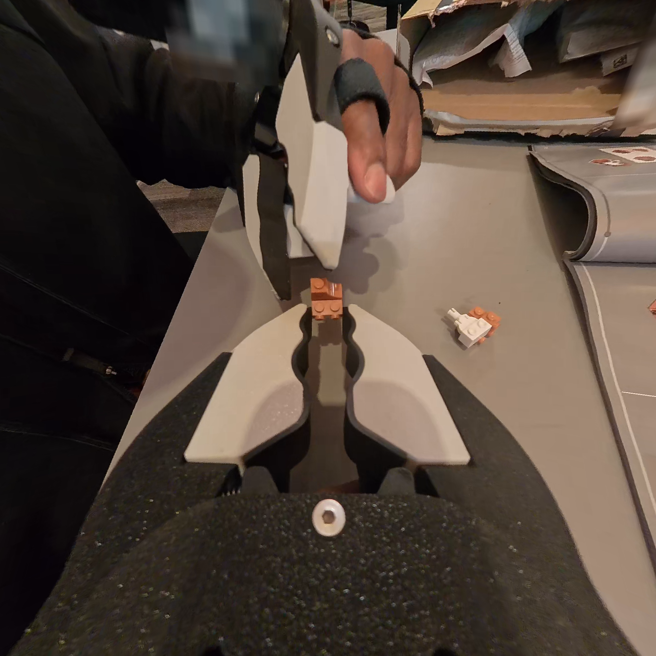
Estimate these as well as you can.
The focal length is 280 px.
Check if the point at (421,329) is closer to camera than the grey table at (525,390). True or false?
false
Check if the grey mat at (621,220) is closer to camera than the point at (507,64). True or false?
true
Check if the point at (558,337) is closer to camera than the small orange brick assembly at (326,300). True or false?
false
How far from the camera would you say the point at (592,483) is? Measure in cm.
around 13.0 centimeters
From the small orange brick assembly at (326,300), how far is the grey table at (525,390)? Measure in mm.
around 124 millimeters
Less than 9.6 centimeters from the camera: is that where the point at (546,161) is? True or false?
false
